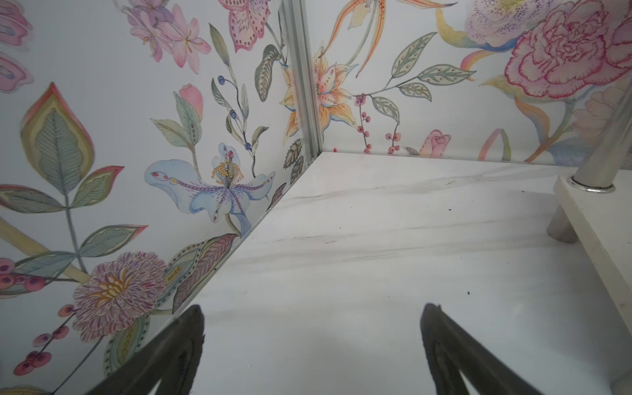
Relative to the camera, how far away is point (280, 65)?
1.467 feet

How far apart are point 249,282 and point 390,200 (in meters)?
0.235

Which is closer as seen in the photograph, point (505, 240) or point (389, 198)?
point (505, 240)

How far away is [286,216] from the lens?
1.175 feet

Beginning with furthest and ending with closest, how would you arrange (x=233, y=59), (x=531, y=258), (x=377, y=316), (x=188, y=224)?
(x=233, y=59) → (x=188, y=224) → (x=531, y=258) → (x=377, y=316)

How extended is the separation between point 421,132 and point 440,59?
0.128m

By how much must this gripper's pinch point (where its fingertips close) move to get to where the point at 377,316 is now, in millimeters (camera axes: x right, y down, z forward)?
(63, 61, 120)

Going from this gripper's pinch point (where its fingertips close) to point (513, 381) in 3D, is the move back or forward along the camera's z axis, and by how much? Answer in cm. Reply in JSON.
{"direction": "back", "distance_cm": 3.6}

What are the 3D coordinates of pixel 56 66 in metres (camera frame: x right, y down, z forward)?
(-0.218, -0.099, 0.188)

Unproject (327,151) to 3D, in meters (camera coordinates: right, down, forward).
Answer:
(0.038, -0.100, 0.587)

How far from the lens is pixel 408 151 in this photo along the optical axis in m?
0.501

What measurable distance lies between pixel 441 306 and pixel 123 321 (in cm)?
34.4

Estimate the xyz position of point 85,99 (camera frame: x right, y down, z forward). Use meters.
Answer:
(-0.212, -0.080, 0.206)

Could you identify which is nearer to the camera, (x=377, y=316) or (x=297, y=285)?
(x=377, y=316)

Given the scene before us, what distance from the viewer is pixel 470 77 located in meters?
0.395

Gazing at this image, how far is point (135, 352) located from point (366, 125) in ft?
1.734

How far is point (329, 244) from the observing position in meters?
0.298

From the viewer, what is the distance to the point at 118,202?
238mm

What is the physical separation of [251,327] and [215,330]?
0.125 ft

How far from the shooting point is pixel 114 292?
24.4cm

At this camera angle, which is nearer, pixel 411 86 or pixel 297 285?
pixel 297 285

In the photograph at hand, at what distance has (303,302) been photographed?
0.775 ft

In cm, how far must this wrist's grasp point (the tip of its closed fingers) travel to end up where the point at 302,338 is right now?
13.8

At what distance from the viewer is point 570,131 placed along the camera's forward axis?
374 mm

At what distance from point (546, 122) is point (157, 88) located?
23.48 inches

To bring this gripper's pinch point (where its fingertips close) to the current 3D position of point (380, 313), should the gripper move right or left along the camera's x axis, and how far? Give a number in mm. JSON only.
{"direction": "right", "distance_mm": 67}

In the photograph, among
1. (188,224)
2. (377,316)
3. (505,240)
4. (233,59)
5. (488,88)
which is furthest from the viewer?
(488,88)
